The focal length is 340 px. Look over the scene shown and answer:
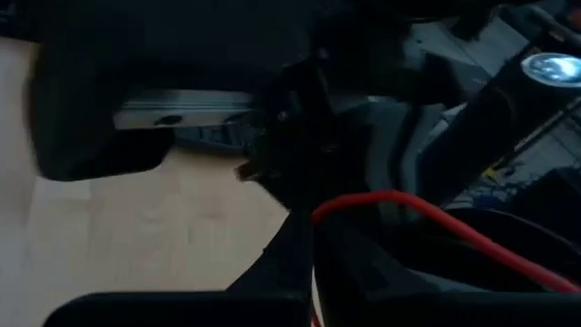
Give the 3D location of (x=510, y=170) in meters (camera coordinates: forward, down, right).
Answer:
(2.360, 0.048, 1.520)

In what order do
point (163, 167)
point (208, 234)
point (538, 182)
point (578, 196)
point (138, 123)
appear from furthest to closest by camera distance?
point (538, 182)
point (578, 196)
point (163, 167)
point (208, 234)
point (138, 123)

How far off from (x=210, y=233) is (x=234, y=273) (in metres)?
0.05

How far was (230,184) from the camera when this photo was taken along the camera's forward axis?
0.39 meters

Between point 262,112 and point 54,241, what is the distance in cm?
25.5

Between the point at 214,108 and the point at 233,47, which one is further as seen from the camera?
the point at 214,108

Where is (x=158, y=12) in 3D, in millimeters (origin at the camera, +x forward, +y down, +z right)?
(56, -25, -22)

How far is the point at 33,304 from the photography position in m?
0.23

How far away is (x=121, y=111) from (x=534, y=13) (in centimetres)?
290.4

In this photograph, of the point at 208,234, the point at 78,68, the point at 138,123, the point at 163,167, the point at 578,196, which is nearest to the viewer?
the point at 78,68

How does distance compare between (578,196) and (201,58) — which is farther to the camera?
(578,196)

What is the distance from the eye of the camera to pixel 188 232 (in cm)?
32.3

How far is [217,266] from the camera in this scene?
1.029 ft

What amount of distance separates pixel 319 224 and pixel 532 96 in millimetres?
777

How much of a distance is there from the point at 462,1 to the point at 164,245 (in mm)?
290

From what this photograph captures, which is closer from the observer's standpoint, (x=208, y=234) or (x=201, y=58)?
(x=201, y=58)

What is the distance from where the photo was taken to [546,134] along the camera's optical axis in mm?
2254

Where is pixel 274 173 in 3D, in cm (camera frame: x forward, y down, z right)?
(11.5, 0.3, -0.6)

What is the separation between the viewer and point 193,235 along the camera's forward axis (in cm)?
32.3

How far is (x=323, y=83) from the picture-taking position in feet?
0.32

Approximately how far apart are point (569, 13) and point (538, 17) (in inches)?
6.30

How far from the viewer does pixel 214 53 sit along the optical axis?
0.06 m

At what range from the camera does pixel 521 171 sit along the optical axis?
2.32 meters
